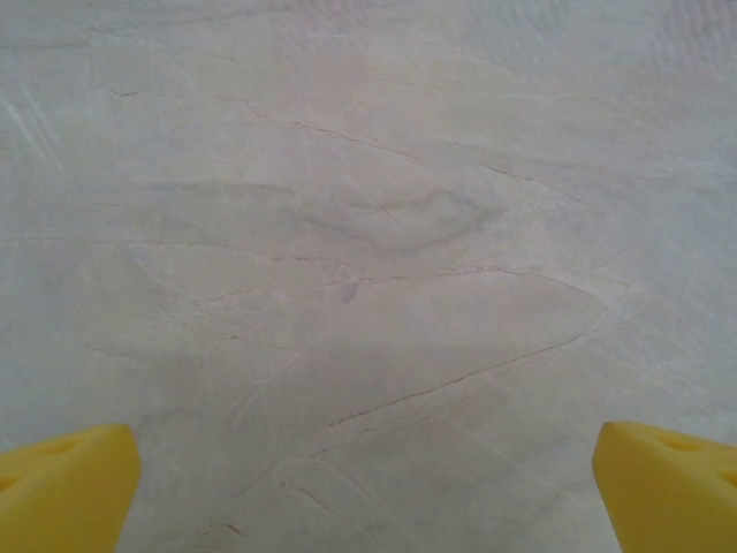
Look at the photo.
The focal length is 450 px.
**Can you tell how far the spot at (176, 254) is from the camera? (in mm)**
approx. 184mm

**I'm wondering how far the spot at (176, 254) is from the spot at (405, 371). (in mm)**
approx. 104mm

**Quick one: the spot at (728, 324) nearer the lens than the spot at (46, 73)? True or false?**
true

